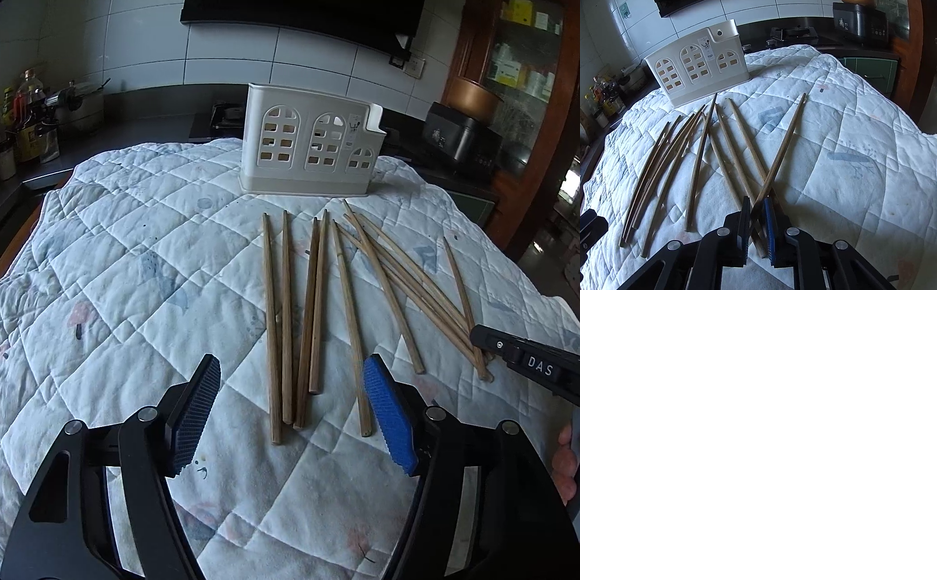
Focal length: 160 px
**Question:** Depth check: which is nearer the camera, the point at (722, 138) or the quilted cloth located at (871, 146)?
**Answer:** quilted cloth located at (871, 146)

**Question:** Depth check: which is nearer the camera, the point at (812, 197) or the point at (780, 90)?
**Answer:** point at (812, 197)

**Question:** Depth check: which is nearer the camera, the point at (891, 174) or the point at (764, 135)?
**Answer:** point at (891, 174)

**Question:** Depth check: which is nearer the camera, the point at (764, 181) or the point at (683, 131)?
**Answer:** point at (764, 181)

